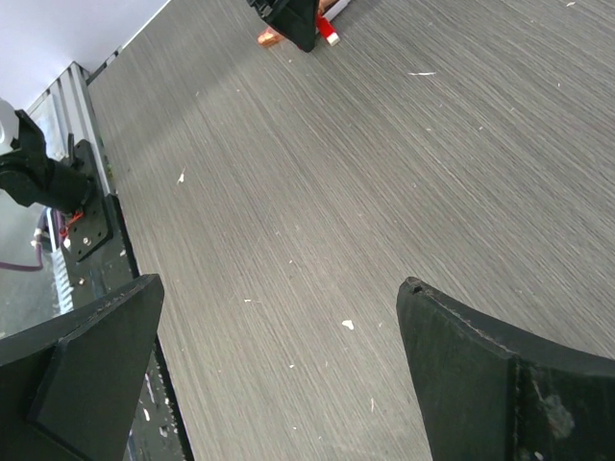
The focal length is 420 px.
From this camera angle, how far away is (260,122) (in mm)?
470

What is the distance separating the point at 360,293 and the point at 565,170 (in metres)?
0.178

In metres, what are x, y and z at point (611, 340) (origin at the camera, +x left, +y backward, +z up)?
(-0.192, -0.270, -0.070)

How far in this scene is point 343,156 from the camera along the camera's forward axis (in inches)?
15.96

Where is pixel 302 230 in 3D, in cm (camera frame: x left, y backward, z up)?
(0.6, -39.9, 0.0)

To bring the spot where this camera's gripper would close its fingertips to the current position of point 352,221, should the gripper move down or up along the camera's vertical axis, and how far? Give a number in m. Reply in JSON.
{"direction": "up", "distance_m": 0.028}

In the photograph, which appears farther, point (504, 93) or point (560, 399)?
point (504, 93)

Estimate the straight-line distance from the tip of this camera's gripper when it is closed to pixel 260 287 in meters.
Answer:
0.256

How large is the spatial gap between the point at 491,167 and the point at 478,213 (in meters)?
0.040

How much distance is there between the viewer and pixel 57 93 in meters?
0.718

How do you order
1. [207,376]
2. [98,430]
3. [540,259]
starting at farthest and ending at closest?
1. [207,376]
2. [540,259]
3. [98,430]

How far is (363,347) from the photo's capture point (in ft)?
1.108

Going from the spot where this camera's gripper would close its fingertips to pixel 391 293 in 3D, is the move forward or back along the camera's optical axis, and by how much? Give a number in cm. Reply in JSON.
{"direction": "forward", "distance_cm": 19.3}

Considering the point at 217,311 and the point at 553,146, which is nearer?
the point at 553,146

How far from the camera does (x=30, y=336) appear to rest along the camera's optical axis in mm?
87

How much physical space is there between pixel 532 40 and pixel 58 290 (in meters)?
0.604

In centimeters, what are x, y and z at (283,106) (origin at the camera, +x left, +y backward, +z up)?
(2.7, -46.2, 13.8)

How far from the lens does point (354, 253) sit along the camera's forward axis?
36.8 cm

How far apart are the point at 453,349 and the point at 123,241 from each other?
48.7cm

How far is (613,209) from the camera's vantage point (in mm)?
293

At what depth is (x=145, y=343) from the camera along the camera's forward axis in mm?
131

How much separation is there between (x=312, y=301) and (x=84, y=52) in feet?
2.174

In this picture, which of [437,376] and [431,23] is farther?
[431,23]

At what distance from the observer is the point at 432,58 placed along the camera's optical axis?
39.6 cm

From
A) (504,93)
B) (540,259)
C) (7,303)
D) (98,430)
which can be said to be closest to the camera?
(98,430)

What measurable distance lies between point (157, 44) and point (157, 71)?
5.7cm

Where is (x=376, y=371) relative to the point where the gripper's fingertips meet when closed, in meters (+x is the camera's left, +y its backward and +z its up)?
(-0.065, -0.178, -0.091)
